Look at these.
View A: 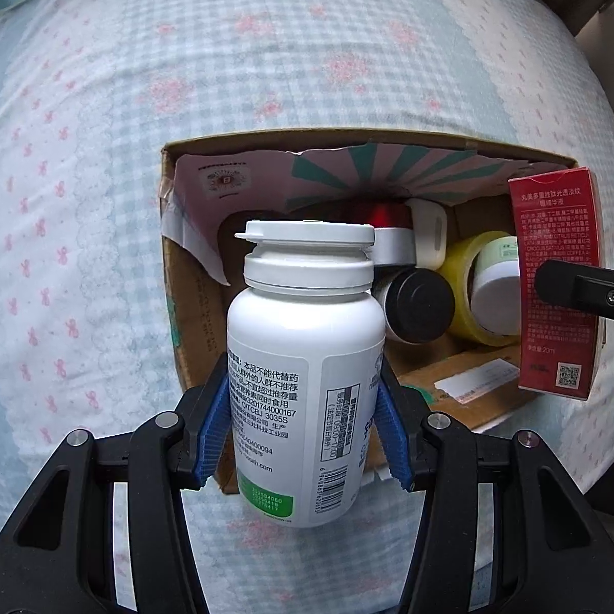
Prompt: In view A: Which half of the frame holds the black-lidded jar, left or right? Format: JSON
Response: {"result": "right"}

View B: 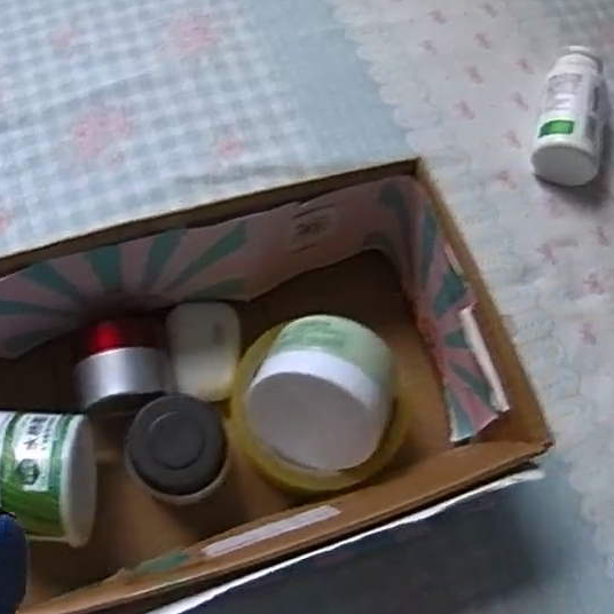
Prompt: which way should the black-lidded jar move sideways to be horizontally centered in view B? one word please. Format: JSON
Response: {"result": "right"}

